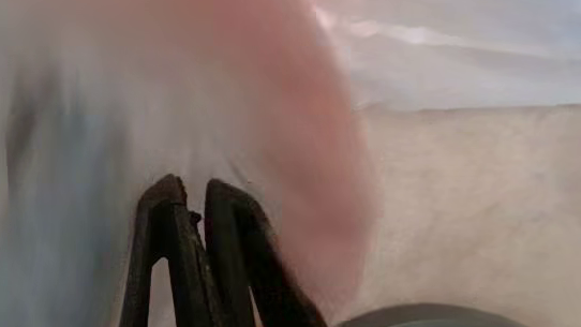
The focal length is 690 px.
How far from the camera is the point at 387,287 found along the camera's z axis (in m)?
0.406

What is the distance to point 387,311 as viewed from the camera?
0.405 meters

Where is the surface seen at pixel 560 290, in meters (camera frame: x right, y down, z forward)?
(0.149, 0.073, 0.425)

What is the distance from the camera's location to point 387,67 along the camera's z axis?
31.4cm

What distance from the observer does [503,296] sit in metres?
0.419

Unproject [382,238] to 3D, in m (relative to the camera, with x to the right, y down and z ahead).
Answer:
(0.049, 0.043, 0.403)

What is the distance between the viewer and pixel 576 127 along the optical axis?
416 mm

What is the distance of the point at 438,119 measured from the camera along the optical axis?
400 mm

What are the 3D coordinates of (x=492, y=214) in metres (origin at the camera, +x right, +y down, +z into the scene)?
(0.108, 0.030, 0.413)

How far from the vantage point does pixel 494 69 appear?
320mm

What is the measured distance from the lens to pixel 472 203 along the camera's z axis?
16.13 inches

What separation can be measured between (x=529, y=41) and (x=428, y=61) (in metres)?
0.039

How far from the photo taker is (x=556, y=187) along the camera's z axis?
0.418 metres
